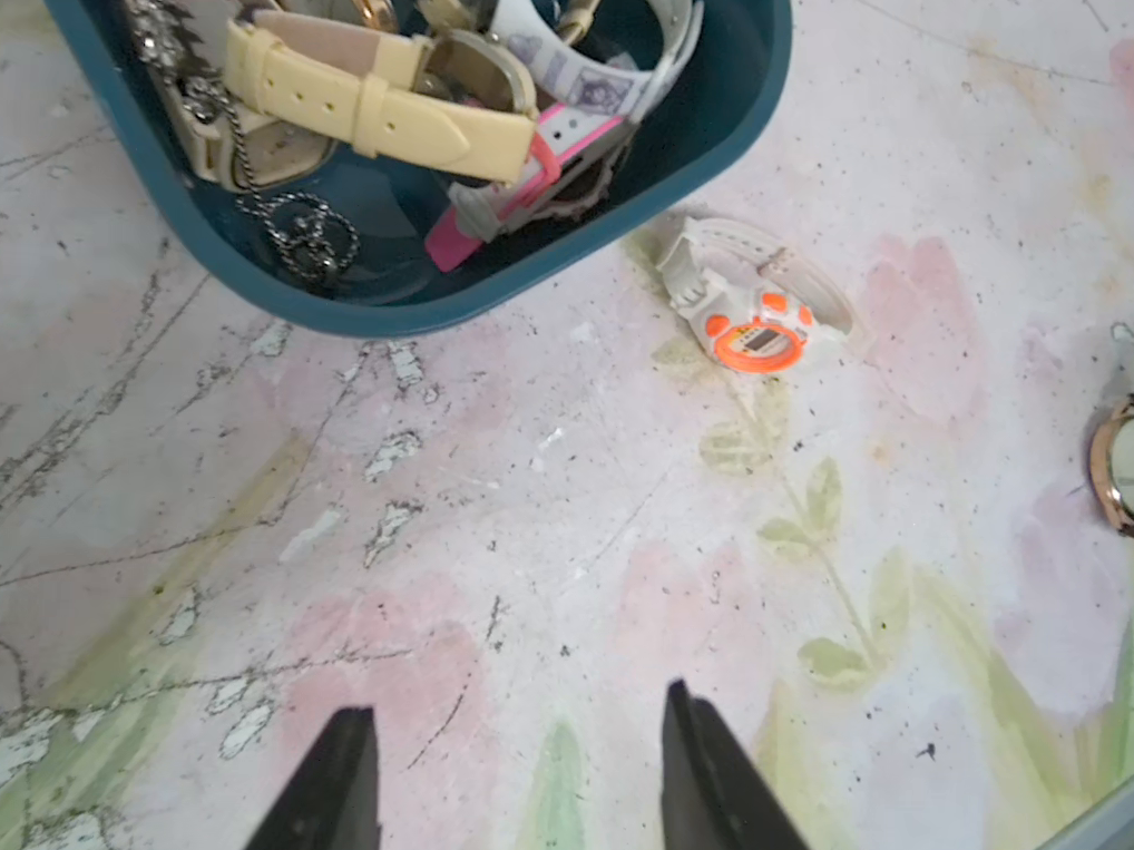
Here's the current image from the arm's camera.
### Does a 8.8 cm opening suffice to grasp the orange-and-white watch seen at (756, 301) across its width? Answer yes or no.
Yes

### what is distance of the orange-and-white watch seen at (756, 301) to the camera
Approx. 22.0 cm

